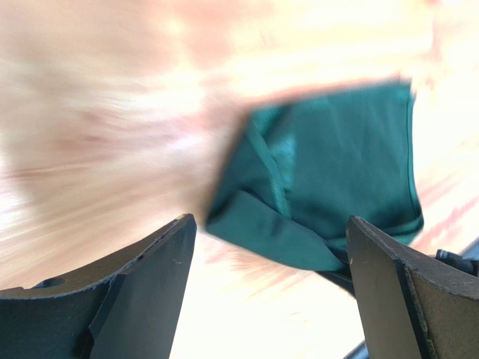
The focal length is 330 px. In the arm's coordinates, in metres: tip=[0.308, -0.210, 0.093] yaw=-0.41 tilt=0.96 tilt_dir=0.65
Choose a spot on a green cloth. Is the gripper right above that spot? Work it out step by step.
Green cloth: pixel (319, 171)
Spot straight below the gripper: (199, 201)
Offset right in the image ≈ 0.109 m
Offset up in the image ≈ 0.018 m
Image right, in the arm's axes = (cos(yaw), sin(yaw)) = (cos(-0.41), sin(-0.41)) = (0.917, -0.399)
Image up, in the arm's axes = (-sin(yaw), cos(yaw)) = (0.399, 0.917)
Move = offset right × image right + offset up × image up = 0.109 × (0.917, -0.399) + 0.018 × (0.399, 0.917) = (0.107, -0.027) m
New position = tip + move = (0.308, -0.210) + (0.107, -0.027) = (0.415, -0.237) m
Length of the move = √(0.107² + (-0.027)²) = 0.110 m
Lined up (within 0.02 m)? 0.110 ≥ 0.02, so no
